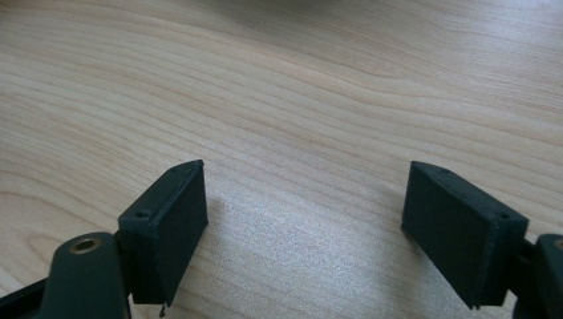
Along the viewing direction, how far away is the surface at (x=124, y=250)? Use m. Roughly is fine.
0.06

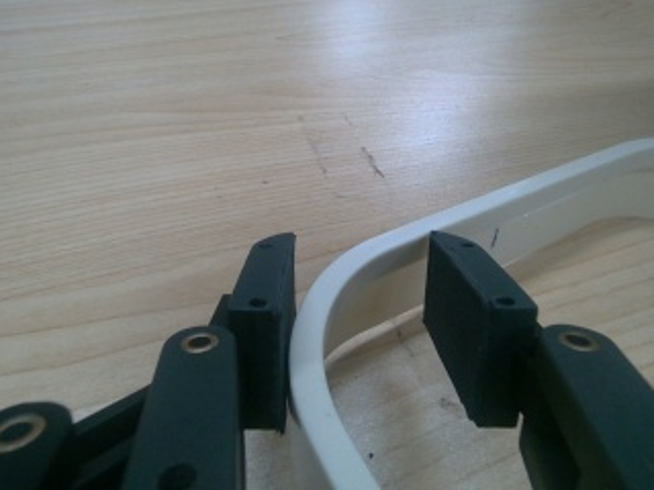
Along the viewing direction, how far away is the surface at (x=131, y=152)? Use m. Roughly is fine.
0.18

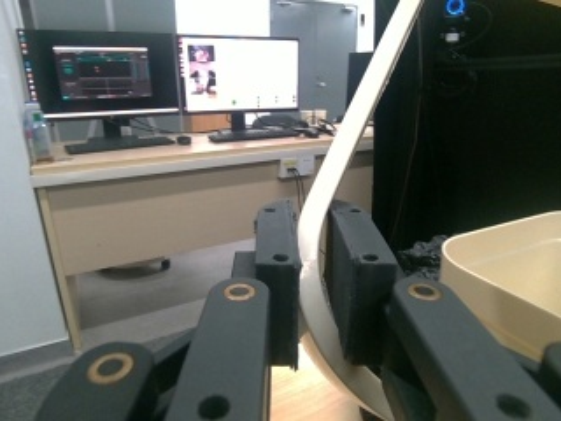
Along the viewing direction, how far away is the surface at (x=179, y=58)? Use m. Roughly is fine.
1.68

